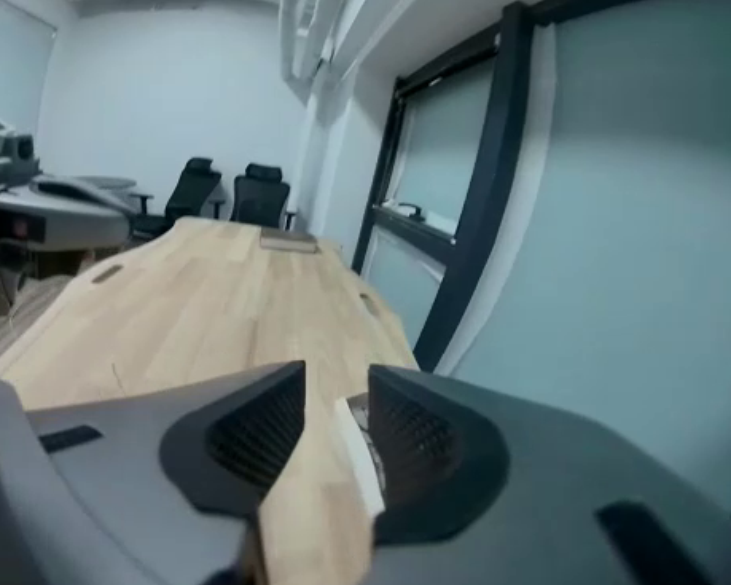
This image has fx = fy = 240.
Between pixel (309,402) and pixel (558,150), the greater distance from the camera belongs to pixel (558,150).
Pixel (441,359) sits 89.9cm from the camera.
The camera sees pixel (408,365) at a depth of 46.4cm.
Pixel (408,365) and pixel (441,359) sit about 49.5cm from each other.
From pixel (231,192) to pixel (558,150) it is 249.8cm.
Of pixel (231,192) and pixel (383,115), the one with the larger depth is pixel (231,192).
By my estimate, pixel (239,353) is 36.7cm from the camera.
The distance from pixel (239,353) to pixel (383,115) is 152.6cm.
